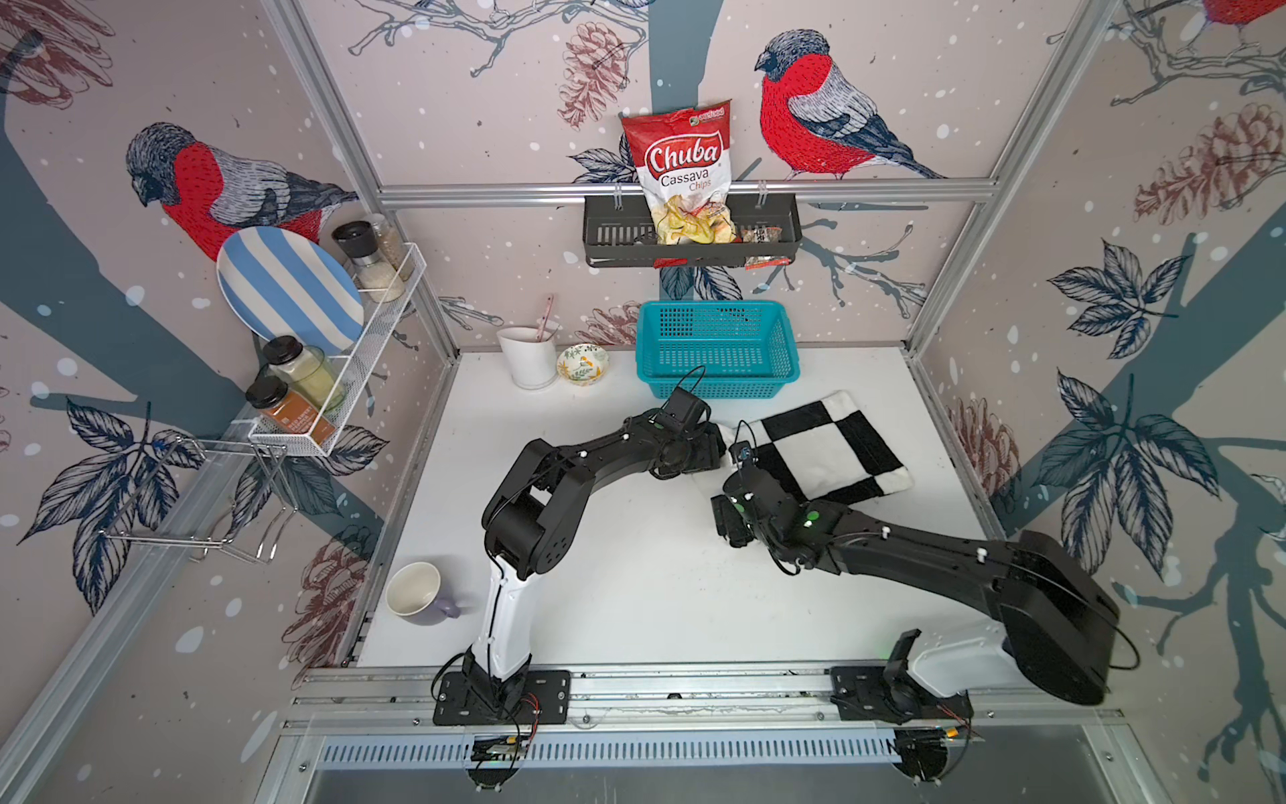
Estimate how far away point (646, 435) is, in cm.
71.5
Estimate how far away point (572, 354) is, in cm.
117.6
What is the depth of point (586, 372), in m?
1.177
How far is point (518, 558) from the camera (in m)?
0.545
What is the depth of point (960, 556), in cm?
48.9
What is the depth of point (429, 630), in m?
0.817
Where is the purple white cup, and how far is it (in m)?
(418, 583), 0.778 m
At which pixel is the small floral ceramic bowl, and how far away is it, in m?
(583, 365), 1.193 m
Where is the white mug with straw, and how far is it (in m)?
(529, 350), 1.062 m
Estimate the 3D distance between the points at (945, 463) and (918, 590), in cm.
59.9
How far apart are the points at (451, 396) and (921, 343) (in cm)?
117.4
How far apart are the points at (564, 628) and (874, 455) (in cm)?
69.3
